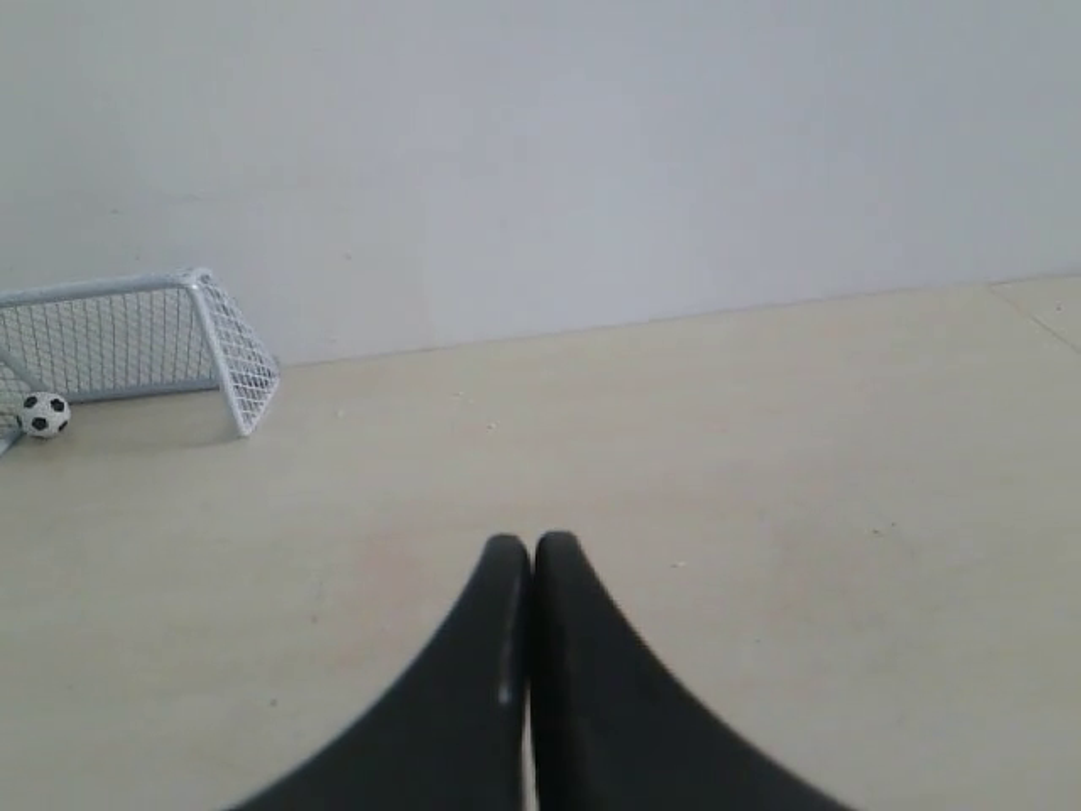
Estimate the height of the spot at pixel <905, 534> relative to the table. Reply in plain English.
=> Relative to the table, the height of the spot at pixel <905, 534> is 0.0cm.
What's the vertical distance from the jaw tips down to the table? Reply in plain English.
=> The tool tip's height over the table is 20.8cm.
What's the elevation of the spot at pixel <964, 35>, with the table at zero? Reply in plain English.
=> Relative to the table, the height of the spot at pixel <964, 35> is 19.2cm.
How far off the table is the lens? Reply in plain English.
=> The camera is 29.1cm above the table.
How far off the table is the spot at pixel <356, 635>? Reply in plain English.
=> The spot at pixel <356, 635> is 0.0cm above the table.
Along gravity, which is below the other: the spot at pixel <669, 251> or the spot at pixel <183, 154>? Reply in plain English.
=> The one that's lower is the spot at pixel <669, 251>.
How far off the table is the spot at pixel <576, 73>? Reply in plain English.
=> Relative to the table, the height of the spot at pixel <576, 73> is 20.2cm.
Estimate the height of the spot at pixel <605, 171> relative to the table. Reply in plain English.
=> Relative to the table, the height of the spot at pixel <605, 171> is 13.1cm.
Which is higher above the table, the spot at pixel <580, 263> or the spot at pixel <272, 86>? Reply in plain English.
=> The one that's higher is the spot at pixel <272, 86>.
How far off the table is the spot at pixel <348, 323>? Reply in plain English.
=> Relative to the table, the height of the spot at pixel <348, 323> is 3.3cm.
